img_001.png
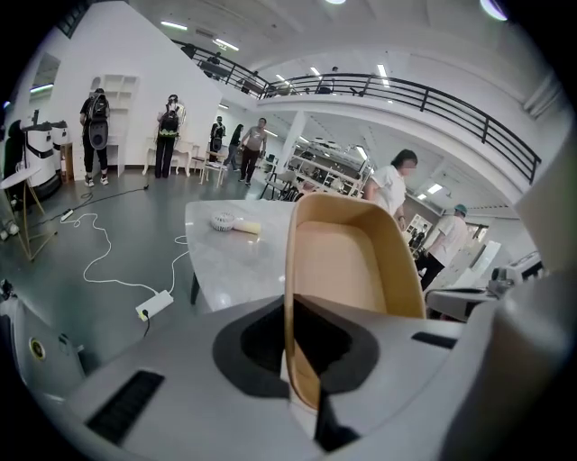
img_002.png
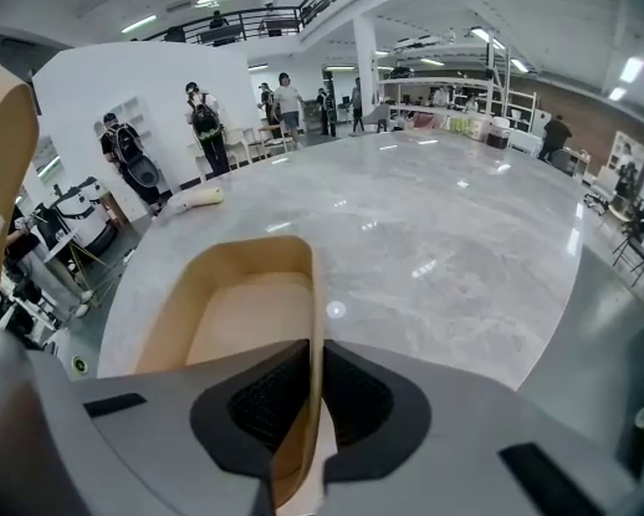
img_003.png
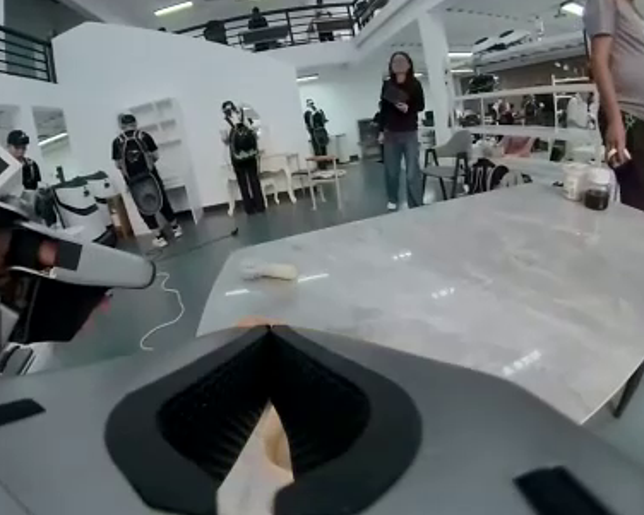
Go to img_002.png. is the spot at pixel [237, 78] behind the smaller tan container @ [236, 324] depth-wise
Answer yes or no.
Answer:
yes
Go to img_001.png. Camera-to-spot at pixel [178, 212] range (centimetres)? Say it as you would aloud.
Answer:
one hundred forty-one centimetres
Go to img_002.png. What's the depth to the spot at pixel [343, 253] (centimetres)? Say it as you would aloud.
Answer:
nineteen centimetres
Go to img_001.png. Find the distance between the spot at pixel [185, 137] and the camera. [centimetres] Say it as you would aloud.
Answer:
two hundred seventeen centimetres
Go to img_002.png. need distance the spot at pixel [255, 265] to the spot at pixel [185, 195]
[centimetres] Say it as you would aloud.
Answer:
thirty-one centimetres
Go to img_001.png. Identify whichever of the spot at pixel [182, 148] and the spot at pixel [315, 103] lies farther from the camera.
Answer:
the spot at pixel [315, 103]
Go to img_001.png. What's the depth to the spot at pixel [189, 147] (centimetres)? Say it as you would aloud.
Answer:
two hundred twelve centimetres
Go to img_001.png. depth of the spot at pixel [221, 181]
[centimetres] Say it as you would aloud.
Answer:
two hundred ninety-two centimetres
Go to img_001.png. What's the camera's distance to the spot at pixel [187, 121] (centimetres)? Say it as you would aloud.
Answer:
two hundred centimetres
